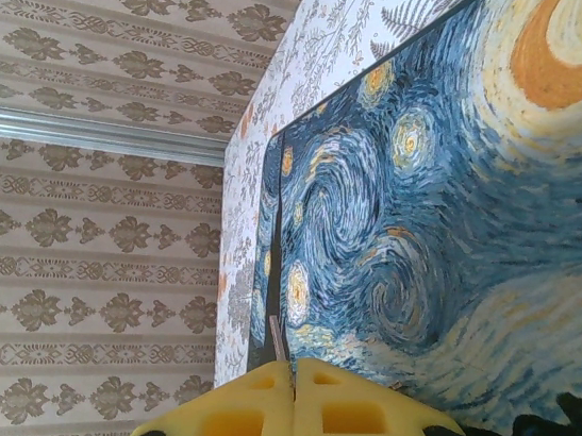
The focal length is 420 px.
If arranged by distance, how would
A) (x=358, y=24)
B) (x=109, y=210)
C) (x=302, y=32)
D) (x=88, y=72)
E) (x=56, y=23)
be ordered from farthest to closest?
(x=109, y=210) > (x=88, y=72) > (x=56, y=23) > (x=302, y=32) > (x=358, y=24)

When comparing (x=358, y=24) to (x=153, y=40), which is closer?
(x=358, y=24)

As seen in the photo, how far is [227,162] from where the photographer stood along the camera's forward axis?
74.6 cm

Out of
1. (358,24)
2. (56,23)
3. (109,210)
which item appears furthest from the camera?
(109,210)

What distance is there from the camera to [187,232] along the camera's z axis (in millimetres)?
803

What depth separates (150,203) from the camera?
0.791m

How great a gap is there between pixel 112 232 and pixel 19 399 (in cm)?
30.3

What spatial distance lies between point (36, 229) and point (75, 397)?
0.293 metres

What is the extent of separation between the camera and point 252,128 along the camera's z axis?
0.575 m

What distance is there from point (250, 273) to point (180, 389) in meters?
0.355

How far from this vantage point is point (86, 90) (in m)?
0.663

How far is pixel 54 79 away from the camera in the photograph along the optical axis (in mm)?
631

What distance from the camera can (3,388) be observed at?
64.6 cm

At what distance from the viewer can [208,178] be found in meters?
0.841

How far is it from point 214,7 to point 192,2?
1.03 inches

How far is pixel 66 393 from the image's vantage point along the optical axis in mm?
673

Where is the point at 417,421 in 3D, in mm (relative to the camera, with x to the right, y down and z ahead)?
(20, 32, 64)

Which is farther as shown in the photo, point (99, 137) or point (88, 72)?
point (99, 137)

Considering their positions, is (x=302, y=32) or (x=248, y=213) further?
(x=248, y=213)

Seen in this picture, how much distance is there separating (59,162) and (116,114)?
14.1 centimetres

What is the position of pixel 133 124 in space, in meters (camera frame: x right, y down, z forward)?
(-0.295, -0.174, 0.775)

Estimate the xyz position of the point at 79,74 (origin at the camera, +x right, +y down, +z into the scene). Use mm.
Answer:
(-320, -216, 622)

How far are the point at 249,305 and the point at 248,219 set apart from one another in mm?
113
